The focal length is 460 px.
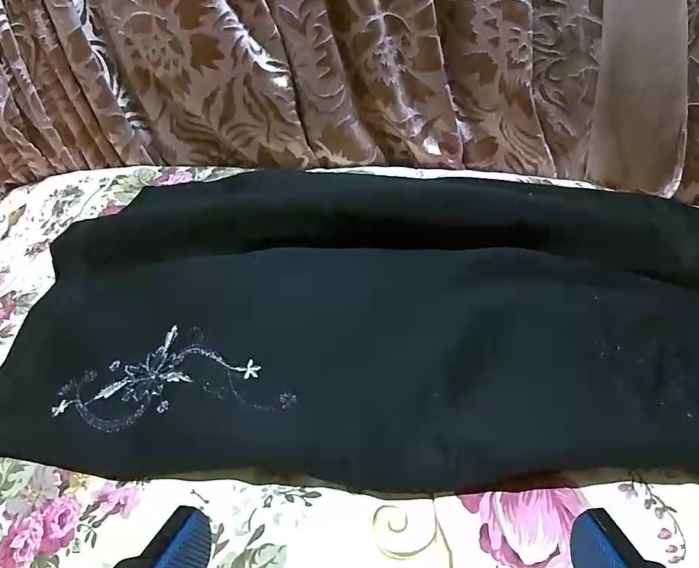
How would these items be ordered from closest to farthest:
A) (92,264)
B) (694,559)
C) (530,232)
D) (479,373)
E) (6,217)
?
(694,559)
(479,373)
(530,232)
(92,264)
(6,217)

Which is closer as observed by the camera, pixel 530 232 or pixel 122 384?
pixel 122 384

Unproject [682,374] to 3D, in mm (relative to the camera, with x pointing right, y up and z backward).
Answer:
(199, -45, -223)

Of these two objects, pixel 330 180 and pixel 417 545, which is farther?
pixel 330 180

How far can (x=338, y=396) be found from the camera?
223mm

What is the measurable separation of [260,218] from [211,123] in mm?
272

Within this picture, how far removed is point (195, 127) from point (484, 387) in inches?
19.42

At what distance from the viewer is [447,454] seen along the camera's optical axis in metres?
0.192

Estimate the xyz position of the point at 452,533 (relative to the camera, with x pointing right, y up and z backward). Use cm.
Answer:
(4.1, -10.0, -16.4)

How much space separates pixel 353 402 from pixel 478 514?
0.081 m

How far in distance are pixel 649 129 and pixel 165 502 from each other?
555mm

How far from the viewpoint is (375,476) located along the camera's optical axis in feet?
0.612

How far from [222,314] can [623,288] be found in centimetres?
27.4

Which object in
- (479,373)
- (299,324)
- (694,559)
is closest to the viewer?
(694,559)

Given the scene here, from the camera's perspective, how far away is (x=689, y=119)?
1.441ft

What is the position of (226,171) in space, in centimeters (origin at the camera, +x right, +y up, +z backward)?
(-15.4, 14.5, -56.0)

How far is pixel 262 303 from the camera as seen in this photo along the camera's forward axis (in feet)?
0.944

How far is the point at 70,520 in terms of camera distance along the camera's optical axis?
17.4 centimetres

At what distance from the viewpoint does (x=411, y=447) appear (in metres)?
0.197

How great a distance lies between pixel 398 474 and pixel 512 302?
14.0 cm

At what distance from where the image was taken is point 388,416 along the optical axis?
21.2 centimetres

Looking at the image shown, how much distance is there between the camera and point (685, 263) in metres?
0.320
